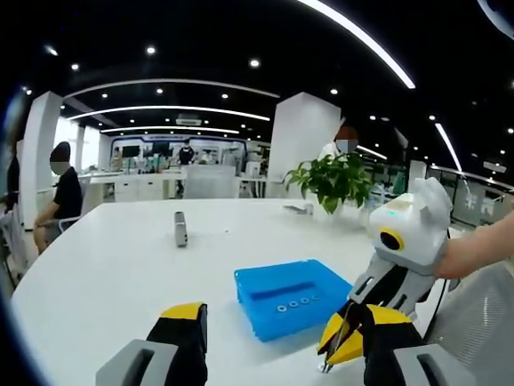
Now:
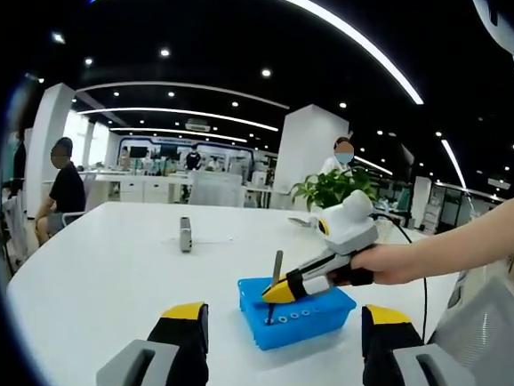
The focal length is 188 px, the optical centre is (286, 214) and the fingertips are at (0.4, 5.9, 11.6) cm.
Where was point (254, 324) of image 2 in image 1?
[253, 315]
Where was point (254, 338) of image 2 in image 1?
[253, 329]
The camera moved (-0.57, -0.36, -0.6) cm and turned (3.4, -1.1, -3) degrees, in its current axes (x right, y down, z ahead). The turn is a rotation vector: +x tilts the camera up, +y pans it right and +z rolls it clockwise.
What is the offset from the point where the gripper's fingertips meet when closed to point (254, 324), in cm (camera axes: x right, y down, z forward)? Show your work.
In image 1: (253, 315)
Lens distortion: too large to triangulate
Estimated depth ≈ 20.9 cm
Right of the camera ≈ -4.1 cm
Down from the camera ≈ 14.0 cm
Offset = (right, down, depth) − fingertips = (-4.1, 14.0, 20.9) − (0.4, 5.9, 11.6) = (-4.5, 8.1, 9.3) cm
If I closed now, would that point be between the fingertips? no
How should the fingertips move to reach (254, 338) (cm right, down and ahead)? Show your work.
In image 1: (253, 329)
Lens distortion: too large to triangulate
Estimated depth ≈ 21.7 cm
Right of the camera ≈ -4.5 cm
Down from the camera ≈ 17.1 cm
Offset = (right, down, depth) − fingertips = (-4.5, 17.1, 21.7) − (0.4, 5.9, 11.6) = (-4.9, 11.2, 10.1) cm
If I closed now, would that point be between the fingertips? no
